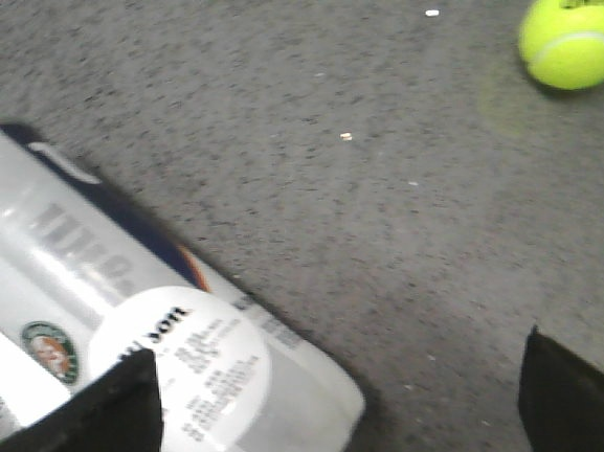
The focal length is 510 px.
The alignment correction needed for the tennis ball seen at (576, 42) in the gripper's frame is 136 mm to the right and 72 mm up.
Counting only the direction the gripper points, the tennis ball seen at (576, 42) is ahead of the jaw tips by 224 mm.
